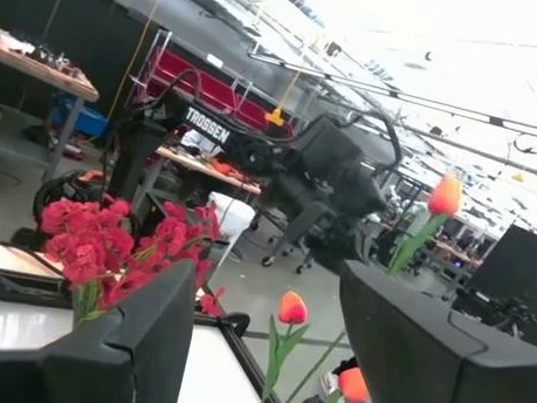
Sideways adjustment for the tulip at pixel <293, 311>?
(1) right by 69 mm (2) left by 69 mm

(1)

In the approach direction, what's the distance between the fingertips and the tulip at pixel <293, 311>?
(1) 314 mm (2) 565 mm

(1)

In the gripper frame, what's the up/down move from the current aim to the tulip at pixel <293, 311>?
(1) down by 240 mm (2) up by 240 mm

(1)

